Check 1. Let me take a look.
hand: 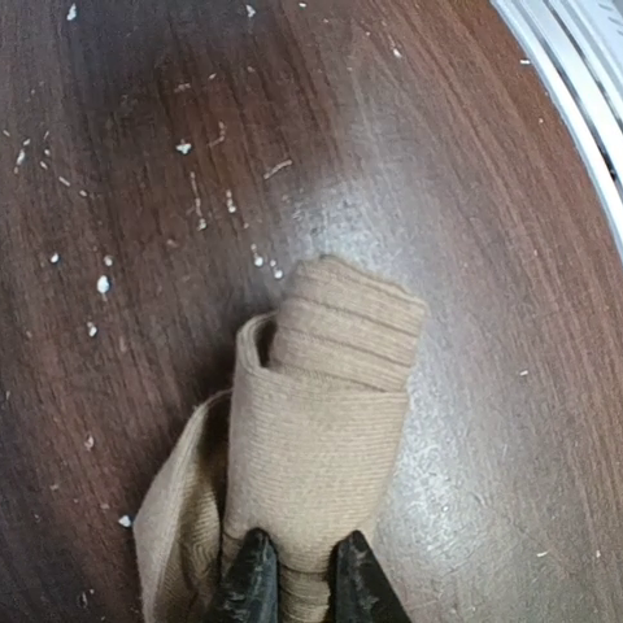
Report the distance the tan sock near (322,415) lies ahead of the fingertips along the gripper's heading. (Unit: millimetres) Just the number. 5
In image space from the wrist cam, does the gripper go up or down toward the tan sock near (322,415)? up
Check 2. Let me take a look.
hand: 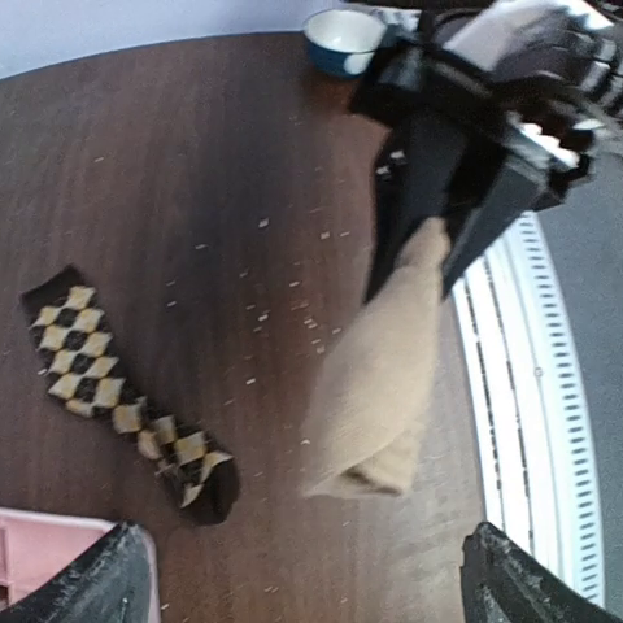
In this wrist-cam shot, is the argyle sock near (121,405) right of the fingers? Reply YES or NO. NO
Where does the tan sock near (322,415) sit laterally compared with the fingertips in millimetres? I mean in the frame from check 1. right: 3
